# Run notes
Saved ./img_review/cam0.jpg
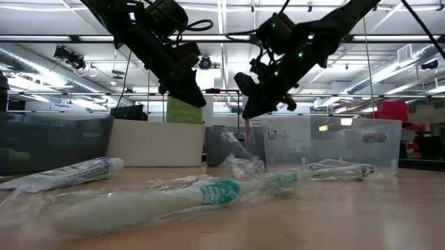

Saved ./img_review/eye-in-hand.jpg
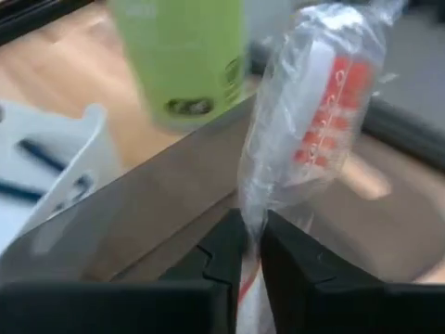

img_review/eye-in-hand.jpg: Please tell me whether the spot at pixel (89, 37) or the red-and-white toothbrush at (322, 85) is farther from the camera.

The spot at pixel (89, 37).

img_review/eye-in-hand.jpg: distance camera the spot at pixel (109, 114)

32.0 centimetres.

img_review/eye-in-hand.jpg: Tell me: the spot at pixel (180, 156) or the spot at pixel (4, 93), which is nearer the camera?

The spot at pixel (180, 156).

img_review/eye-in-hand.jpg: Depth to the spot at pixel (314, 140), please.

9.4 centimetres.

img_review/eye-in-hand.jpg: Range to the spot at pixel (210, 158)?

20.5 centimetres.

